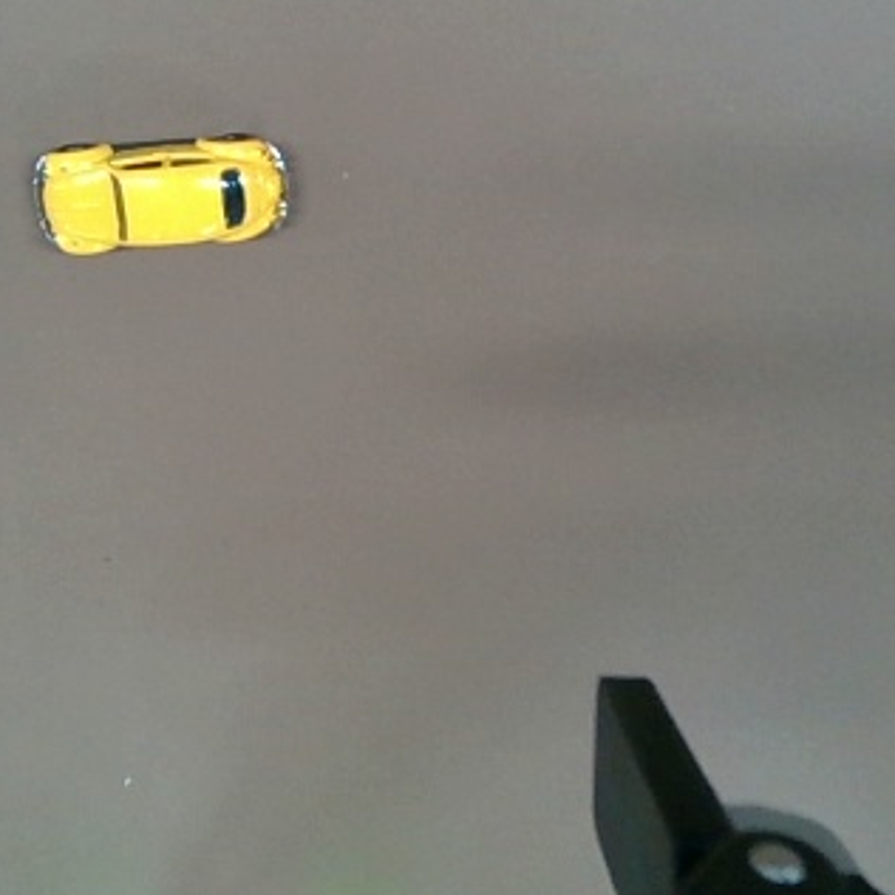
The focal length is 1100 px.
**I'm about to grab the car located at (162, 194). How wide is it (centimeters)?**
My estimate is 4.5 cm.

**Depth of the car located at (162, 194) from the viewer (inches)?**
Close to 18.4 in.

